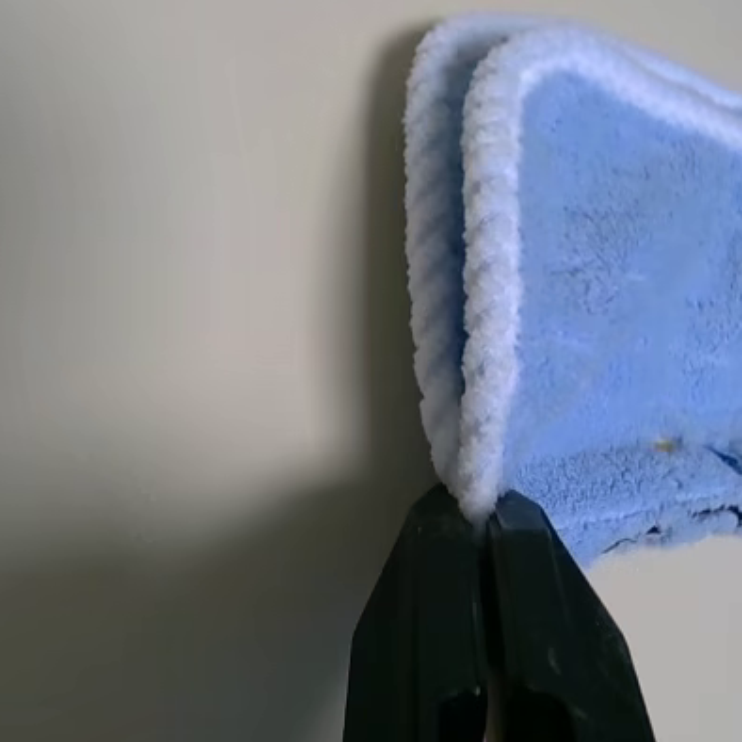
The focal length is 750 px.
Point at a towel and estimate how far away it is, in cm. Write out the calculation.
Pixel: (692, 322)
Edge pixels: (702, 80), (702, 535)
Apparent size = 535 - 80 = 455 px
Actual size ≈ 9.5 cm
Distance = focal length · actual size / apparent size = 750 · 9.5 / 455 = 15.7 cm
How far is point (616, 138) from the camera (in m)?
0.138
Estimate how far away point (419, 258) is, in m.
0.118
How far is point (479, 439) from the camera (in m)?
0.110
